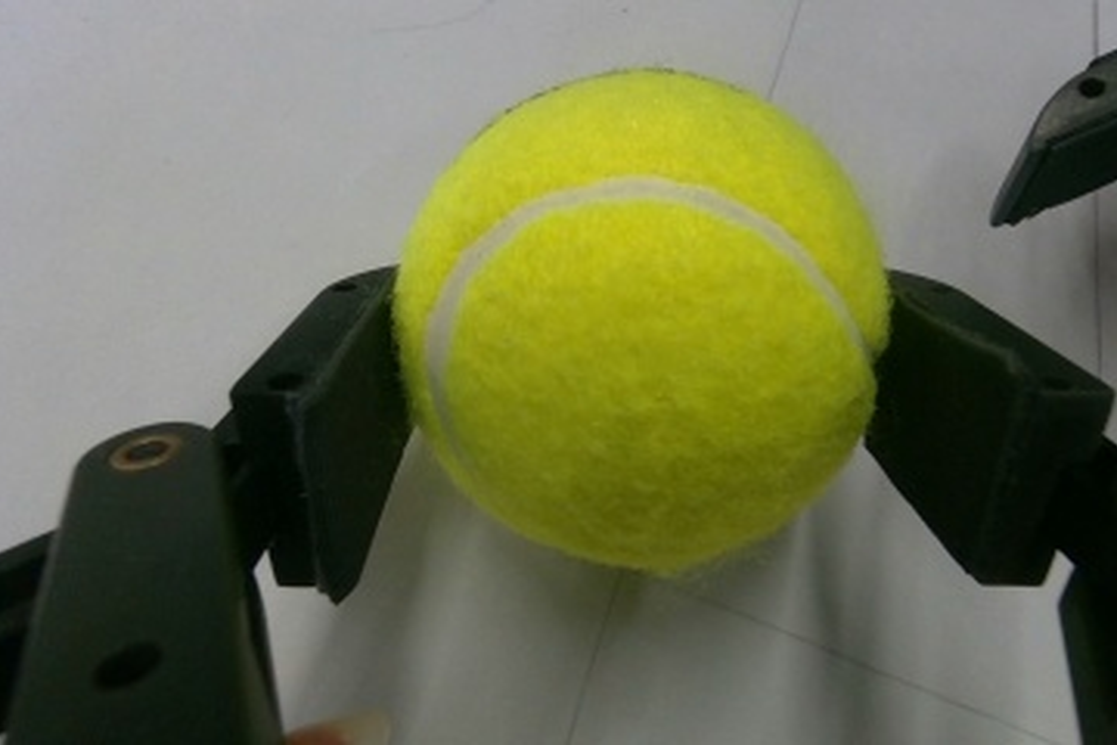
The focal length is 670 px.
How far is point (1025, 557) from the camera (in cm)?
7.7
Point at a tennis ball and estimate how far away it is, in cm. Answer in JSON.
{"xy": [640, 308], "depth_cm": 6.4}
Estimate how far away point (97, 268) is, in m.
0.12
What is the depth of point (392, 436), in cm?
9.3
